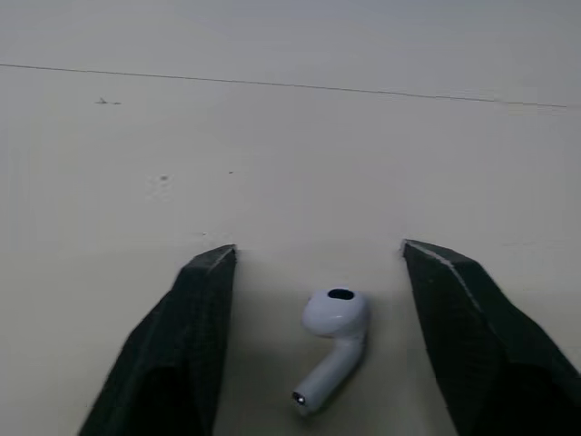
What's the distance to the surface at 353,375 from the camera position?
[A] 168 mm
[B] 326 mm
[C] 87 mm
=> [C]
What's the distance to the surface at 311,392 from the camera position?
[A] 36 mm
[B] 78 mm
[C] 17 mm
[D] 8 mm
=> [B]
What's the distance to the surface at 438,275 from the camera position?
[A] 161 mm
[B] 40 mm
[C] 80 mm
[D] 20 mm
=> [C]
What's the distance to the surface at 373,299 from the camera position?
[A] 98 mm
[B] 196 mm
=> [A]
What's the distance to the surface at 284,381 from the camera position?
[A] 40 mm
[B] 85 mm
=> [B]
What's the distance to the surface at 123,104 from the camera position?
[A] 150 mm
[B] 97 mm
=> [A]
